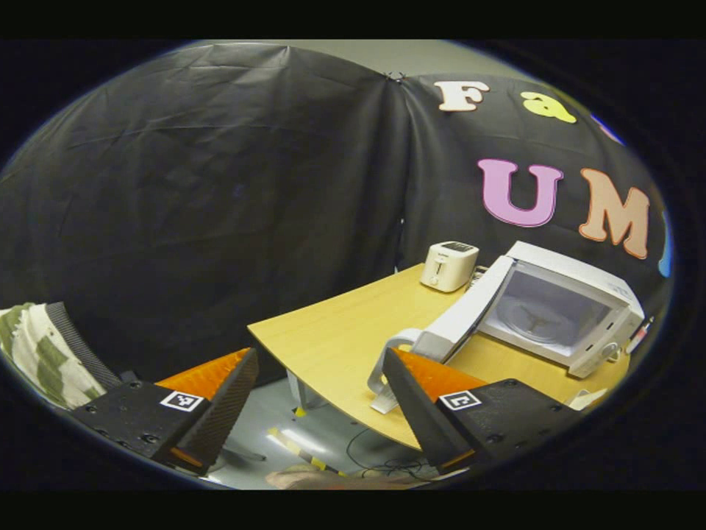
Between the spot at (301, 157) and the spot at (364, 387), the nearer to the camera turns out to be the spot at (364, 387).
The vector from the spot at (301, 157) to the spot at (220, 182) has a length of 25 centimeters.
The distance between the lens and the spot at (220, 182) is 49 centimeters.
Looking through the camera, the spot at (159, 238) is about 42 centimeters away.
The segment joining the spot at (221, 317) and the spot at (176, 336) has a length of 16 centimeters.
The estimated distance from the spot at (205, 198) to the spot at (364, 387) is 58 centimeters.
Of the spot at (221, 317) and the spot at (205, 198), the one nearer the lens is the spot at (205, 198).
